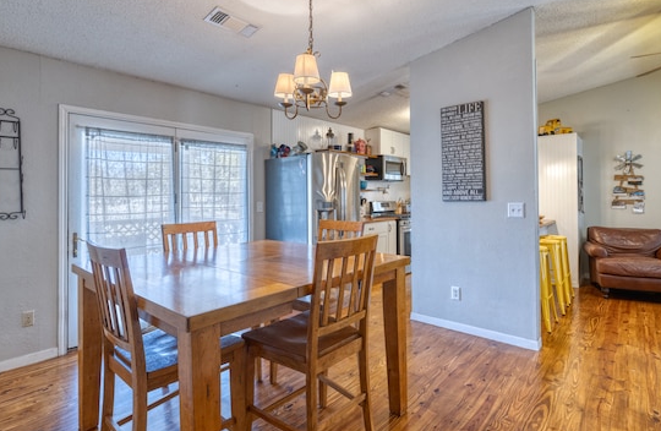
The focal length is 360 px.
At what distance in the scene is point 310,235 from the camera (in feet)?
13.4

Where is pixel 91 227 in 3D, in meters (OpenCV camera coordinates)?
(-1.99, 0.09, 3.05)

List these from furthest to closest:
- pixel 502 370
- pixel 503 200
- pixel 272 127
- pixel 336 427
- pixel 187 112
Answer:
pixel 272 127 > pixel 187 112 > pixel 503 200 > pixel 502 370 > pixel 336 427

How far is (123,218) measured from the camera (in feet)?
10.6

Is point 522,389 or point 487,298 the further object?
point 487,298

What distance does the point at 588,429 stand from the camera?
6.01 ft

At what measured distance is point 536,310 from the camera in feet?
9.23

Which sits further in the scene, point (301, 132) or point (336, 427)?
point (301, 132)

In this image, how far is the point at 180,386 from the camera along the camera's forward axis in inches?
48.7

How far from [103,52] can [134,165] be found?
3.11 feet

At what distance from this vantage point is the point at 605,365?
2519mm

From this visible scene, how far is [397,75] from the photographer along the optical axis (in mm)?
3859

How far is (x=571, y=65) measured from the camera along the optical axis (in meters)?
4.15

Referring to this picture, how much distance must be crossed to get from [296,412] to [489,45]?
3119 millimetres

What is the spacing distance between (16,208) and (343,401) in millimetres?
2672

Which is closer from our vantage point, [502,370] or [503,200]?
[502,370]

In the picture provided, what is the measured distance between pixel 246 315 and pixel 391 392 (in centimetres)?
112

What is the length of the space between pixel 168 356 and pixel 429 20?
9.44 ft

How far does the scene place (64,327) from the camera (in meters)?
2.92

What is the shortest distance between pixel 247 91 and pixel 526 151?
2.74 metres

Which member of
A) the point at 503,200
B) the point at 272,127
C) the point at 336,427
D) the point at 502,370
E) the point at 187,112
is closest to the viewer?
the point at 336,427

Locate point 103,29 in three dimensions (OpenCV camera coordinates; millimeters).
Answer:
(-1567, -1284, 2513)

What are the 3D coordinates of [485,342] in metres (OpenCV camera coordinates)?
(1.31, 1.07, 3.00)
